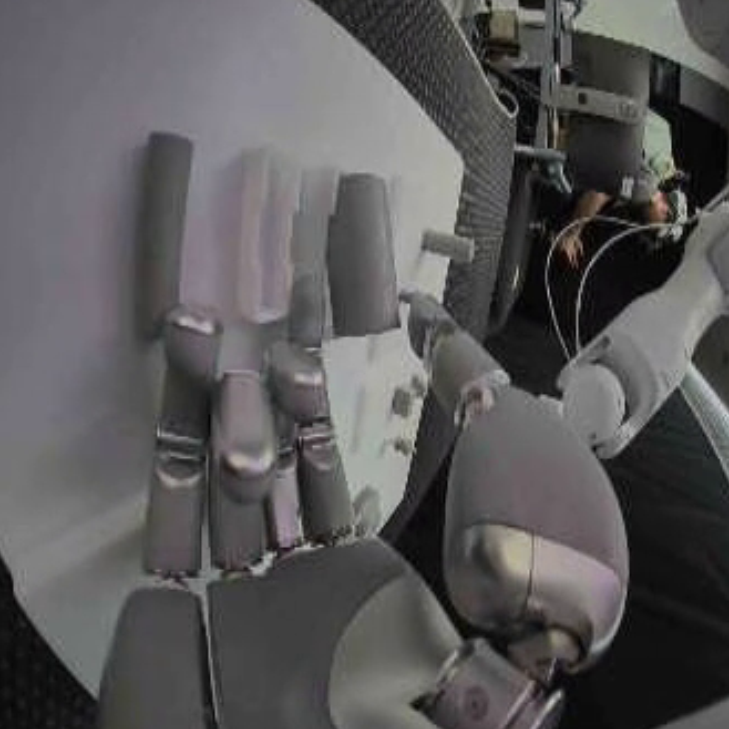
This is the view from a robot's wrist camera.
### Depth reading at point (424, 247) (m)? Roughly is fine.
Approx. 0.24 m.

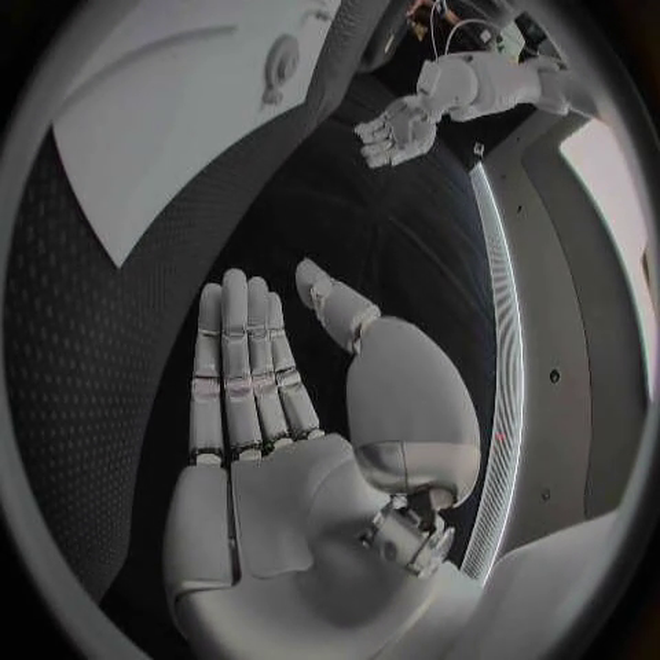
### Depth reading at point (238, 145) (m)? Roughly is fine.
Approx. 0.17 m.

